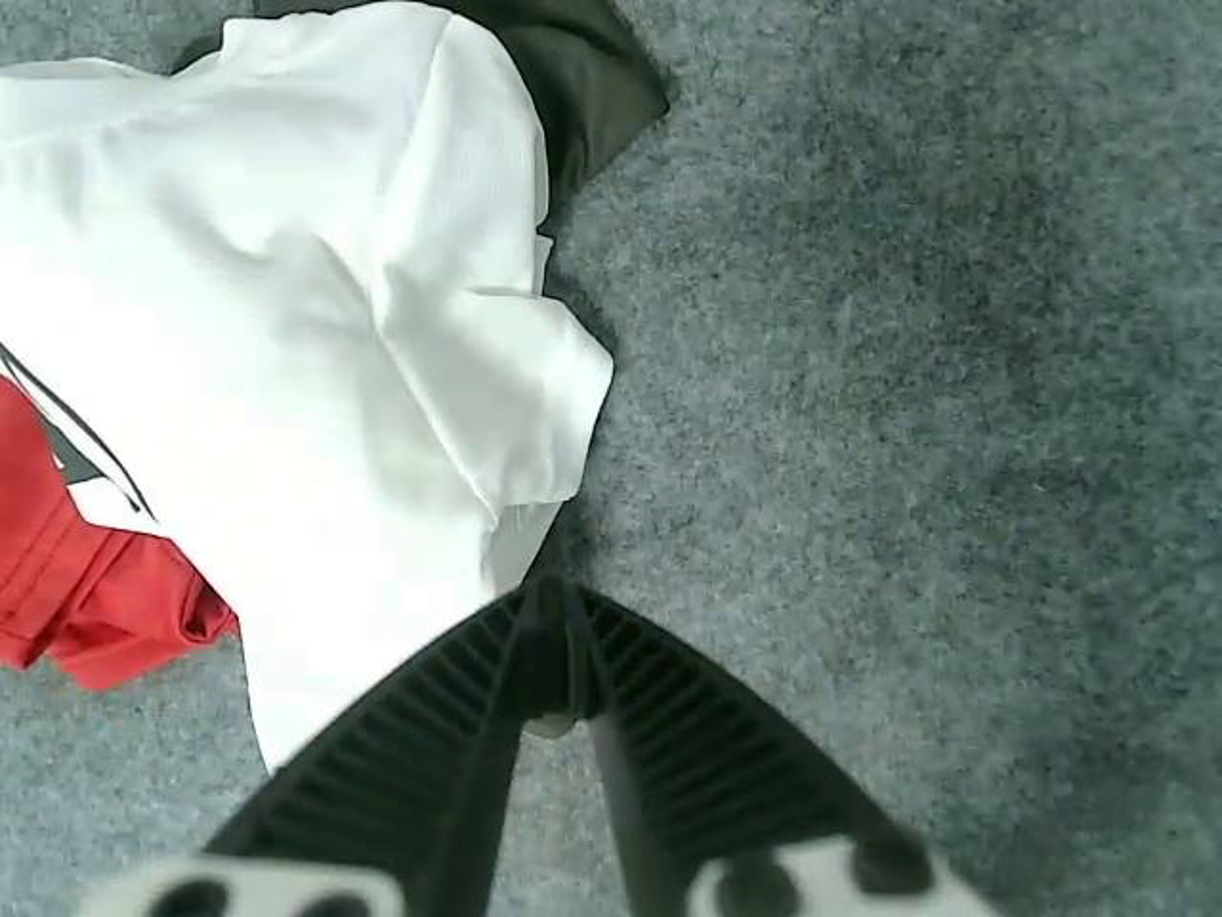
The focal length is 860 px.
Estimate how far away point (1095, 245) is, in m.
0.241
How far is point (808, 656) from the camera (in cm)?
26.1
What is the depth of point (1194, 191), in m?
0.237
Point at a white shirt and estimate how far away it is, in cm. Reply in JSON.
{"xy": [273, 253], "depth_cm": 19.4}
